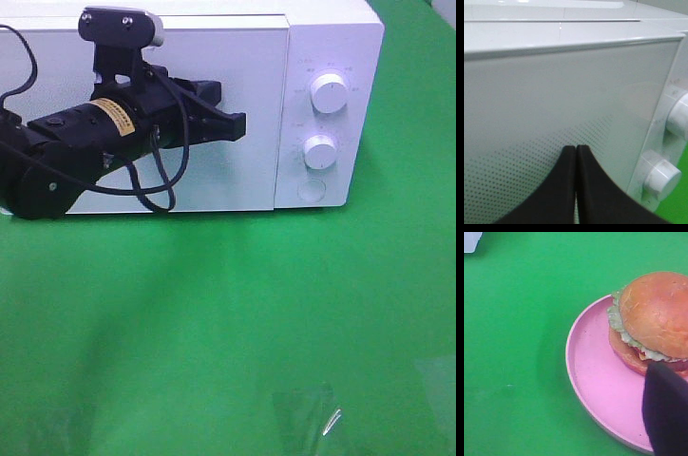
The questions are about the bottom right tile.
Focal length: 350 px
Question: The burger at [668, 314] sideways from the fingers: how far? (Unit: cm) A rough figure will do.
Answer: 12 to the right

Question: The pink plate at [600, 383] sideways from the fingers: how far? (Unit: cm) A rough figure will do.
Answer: 6 to the right

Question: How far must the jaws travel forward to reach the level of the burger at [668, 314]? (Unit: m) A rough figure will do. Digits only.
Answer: 0.21

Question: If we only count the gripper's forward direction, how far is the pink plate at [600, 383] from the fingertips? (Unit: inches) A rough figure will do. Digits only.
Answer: 9

